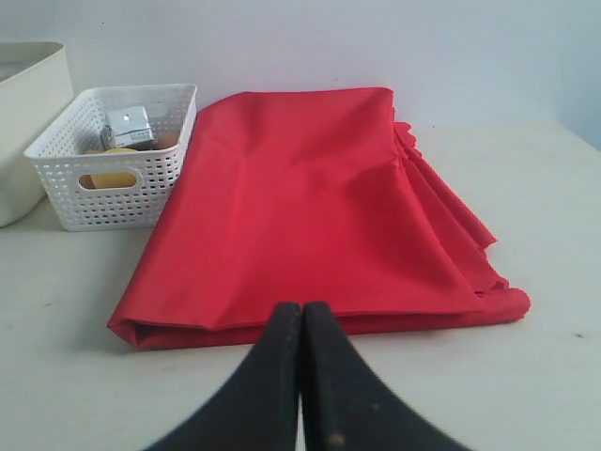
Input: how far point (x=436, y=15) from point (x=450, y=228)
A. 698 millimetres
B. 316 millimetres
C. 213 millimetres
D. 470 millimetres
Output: B. 316 millimetres
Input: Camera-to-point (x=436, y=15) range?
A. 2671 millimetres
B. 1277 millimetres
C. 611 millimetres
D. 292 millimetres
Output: C. 611 millimetres
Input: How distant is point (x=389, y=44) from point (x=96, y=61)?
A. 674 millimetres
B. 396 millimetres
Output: B. 396 millimetres
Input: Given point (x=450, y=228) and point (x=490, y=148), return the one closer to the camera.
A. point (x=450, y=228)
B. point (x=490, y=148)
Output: A. point (x=450, y=228)
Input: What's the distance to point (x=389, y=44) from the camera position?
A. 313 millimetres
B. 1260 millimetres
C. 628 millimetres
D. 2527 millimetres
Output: C. 628 millimetres
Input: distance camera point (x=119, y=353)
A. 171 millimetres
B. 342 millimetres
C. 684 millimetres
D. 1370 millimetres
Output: B. 342 millimetres
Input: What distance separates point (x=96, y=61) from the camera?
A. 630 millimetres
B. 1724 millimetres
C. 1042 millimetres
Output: A. 630 millimetres
